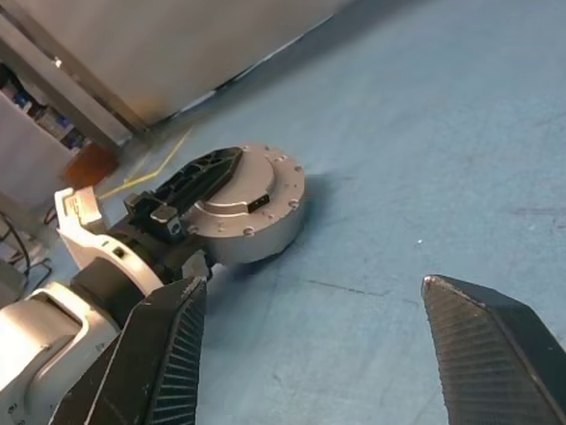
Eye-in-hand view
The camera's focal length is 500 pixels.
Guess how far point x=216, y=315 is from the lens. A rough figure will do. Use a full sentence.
The scene depth at point x=216, y=315 is 32 centimetres.

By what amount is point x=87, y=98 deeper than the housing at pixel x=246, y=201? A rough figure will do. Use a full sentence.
Along the optical axis, point x=87, y=98 is offset behind the housing at pixel x=246, y=201 by 74 centimetres.

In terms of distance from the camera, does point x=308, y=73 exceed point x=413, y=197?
yes

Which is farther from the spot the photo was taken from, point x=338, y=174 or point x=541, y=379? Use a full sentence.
Between point x=338, y=174 and point x=541, y=379, the one lying at greater depth is point x=338, y=174.

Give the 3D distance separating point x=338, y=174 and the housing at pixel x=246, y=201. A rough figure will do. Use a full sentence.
The real-world distance between point x=338, y=174 and the housing at pixel x=246, y=201 is approximately 8 centimetres.

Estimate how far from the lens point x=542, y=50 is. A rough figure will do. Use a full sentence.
From the lens, point x=542, y=50 is about 29 centimetres away.

